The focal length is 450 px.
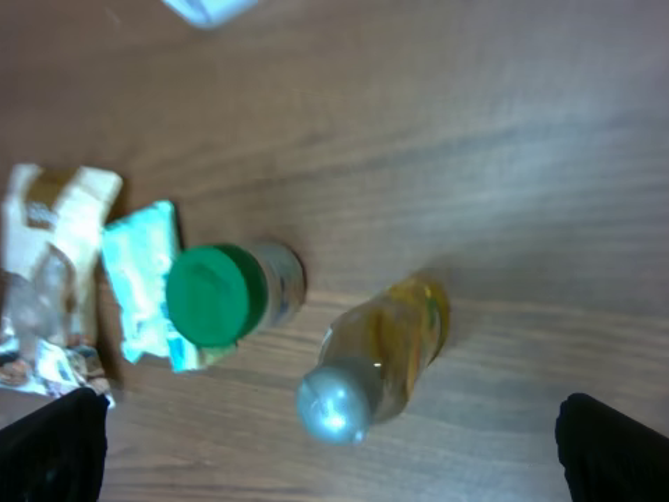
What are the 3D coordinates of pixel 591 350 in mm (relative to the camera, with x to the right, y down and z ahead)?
(163, 63, 282)

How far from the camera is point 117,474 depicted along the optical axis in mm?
445

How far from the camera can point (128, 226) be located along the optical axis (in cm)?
38.5

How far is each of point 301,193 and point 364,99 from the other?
8.4 cm

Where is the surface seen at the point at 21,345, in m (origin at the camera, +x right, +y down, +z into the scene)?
(-0.303, 0.091, 0.440)

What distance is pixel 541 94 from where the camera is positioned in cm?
28.3

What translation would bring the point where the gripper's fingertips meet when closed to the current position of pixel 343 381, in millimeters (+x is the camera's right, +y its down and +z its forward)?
(2, 15, 76)

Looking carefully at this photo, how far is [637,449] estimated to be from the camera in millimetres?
69

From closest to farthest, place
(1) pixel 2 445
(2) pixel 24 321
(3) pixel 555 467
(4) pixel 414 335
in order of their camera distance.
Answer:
(1) pixel 2 445
(4) pixel 414 335
(3) pixel 555 467
(2) pixel 24 321

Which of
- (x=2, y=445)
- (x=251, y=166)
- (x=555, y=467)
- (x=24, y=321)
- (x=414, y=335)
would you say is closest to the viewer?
(x=2, y=445)

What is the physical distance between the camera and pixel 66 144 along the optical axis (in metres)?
0.44

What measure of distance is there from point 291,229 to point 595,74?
230 mm

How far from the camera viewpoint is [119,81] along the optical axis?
0.41m

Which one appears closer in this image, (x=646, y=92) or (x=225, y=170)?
(x=646, y=92)

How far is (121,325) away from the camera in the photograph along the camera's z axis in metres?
0.43

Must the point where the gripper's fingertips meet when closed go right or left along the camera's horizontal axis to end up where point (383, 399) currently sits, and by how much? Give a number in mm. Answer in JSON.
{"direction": "right", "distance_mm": 19}

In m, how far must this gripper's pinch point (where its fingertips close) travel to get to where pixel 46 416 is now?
0.05

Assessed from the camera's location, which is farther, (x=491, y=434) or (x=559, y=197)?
(x=491, y=434)

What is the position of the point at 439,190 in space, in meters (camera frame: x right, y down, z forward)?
(0.073, -0.042, 0.311)

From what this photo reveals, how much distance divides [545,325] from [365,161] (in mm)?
166

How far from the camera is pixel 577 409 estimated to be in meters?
0.09

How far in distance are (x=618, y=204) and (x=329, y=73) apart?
0.21 metres

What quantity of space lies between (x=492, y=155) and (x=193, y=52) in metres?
0.26

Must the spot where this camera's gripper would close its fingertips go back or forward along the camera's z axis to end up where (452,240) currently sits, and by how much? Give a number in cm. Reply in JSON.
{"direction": "forward", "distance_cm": 21.5}

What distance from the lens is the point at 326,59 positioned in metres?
0.34

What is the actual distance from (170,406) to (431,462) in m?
0.24

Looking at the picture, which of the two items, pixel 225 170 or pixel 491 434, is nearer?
pixel 491 434
